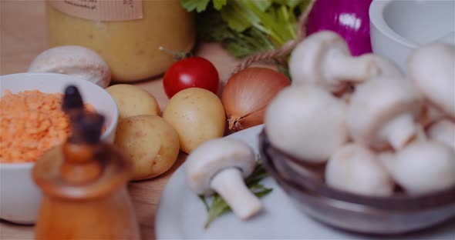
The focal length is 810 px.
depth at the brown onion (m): 0.55
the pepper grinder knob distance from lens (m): 0.37
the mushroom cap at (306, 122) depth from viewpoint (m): 0.39
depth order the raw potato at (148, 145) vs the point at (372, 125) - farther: raw potato at (148, 145)
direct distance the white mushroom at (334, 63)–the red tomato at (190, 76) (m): 0.19
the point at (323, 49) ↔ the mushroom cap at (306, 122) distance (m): 0.05
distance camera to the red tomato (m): 0.58
